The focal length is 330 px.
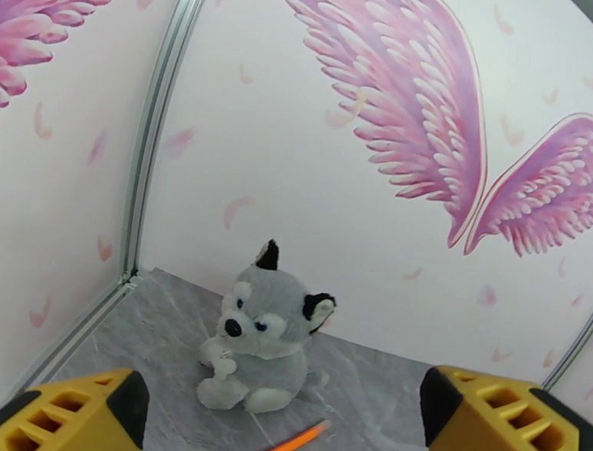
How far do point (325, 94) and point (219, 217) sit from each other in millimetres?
288

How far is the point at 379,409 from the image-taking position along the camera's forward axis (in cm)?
48.4

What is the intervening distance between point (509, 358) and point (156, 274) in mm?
871

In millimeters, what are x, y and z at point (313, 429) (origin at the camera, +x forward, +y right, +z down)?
(400, 28, 294)

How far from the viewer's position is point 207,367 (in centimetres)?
45.7

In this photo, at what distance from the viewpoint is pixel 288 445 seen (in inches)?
14.20

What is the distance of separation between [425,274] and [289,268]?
10.37 inches

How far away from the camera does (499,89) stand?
458 mm

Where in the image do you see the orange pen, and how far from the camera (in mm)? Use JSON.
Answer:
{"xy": [295, 440], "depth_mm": 371}

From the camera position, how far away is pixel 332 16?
1.483 feet

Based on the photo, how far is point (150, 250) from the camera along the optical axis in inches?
24.56

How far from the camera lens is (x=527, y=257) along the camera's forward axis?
55.2 centimetres

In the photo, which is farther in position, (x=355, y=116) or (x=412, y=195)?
(x=412, y=195)

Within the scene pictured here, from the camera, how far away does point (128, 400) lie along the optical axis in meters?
0.076

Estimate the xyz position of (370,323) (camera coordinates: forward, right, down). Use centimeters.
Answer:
(62.7, 15.2, 19.7)

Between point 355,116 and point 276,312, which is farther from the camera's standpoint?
point 355,116

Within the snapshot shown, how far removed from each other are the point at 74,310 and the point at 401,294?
62.0 centimetres
